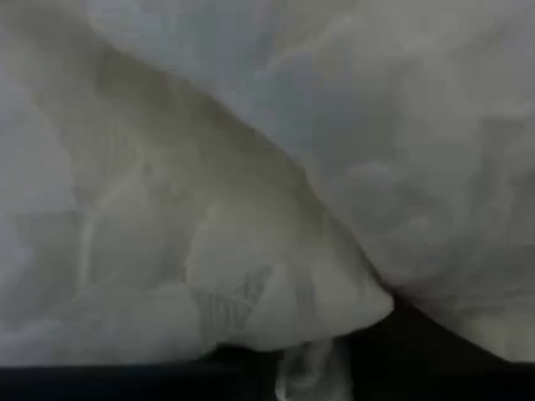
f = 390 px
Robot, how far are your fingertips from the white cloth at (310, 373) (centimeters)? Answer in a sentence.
The straight-line distance between the gripper tips and the white cloth at (310, 373) is 3.2 centimeters.
